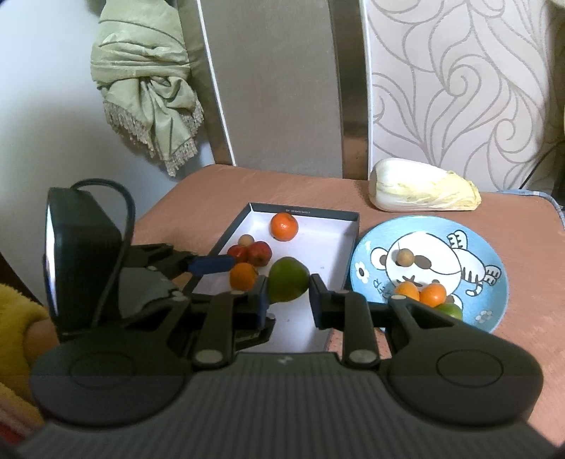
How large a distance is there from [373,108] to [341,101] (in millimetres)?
89

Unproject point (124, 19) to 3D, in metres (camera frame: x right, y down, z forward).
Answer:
(-0.334, -0.408, 0.346)

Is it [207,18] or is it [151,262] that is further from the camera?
[207,18]

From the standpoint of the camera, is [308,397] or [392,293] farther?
[392,293]

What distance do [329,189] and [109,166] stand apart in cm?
54.3

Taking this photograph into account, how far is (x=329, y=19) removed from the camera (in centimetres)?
37.1

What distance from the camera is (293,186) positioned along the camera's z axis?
1.682 ft

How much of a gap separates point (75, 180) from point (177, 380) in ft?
2.111

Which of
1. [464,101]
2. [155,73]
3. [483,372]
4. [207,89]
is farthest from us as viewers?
[207,89]

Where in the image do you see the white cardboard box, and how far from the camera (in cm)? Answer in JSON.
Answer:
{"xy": [322, 229], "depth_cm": 38.5}

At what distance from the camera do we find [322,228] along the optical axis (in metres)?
0.384

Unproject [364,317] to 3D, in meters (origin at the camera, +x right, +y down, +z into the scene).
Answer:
(0.025, 0.033, 0.079)

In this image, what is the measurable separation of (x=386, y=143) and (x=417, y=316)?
534 mm

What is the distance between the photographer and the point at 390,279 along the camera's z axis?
11.85 inches

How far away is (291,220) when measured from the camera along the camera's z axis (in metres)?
0.374

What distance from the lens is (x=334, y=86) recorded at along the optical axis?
45.4cm

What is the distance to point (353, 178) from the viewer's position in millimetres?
557

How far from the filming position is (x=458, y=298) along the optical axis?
0.846 feet
